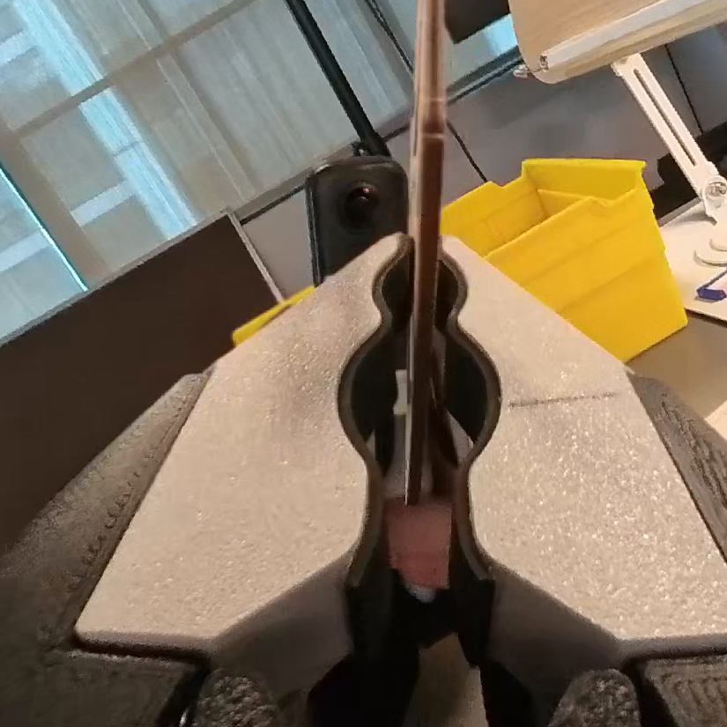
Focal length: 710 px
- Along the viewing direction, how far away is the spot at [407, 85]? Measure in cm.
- The camera is 267 centimeters from the spot at [407, 85].
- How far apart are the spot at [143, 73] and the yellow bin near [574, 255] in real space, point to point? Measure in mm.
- I'd say 2686 millimeters.
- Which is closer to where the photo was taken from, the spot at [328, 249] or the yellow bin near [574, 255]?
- I'd say the spot at [328, 249].
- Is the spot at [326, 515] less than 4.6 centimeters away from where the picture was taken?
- No.
